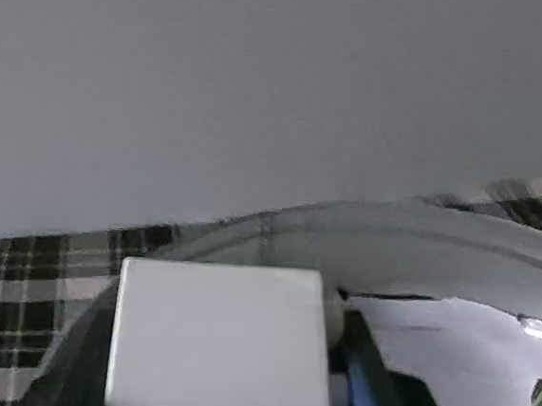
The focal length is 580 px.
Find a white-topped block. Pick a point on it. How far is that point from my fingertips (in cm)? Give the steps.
Where the fingertips would meet: at (225, 330), depth ≈ 13.1 cm
White-topped block: at (220, 352), depth ≈ 9.7 cm
Forward = object depth − fingertip depth = 9.7 − 13.1 = -3.4 cm
Right of the fingertips ≈ -0.1 cm
Down from the fingertips ≈ -0.5 cm
Distance = √(forward² + right² + down²) = √((-3.4)² + (-0.1)² + (-0.5)²) = 3.4 cm
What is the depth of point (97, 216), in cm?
36.2
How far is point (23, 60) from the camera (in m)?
0.31
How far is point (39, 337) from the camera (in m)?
0.28
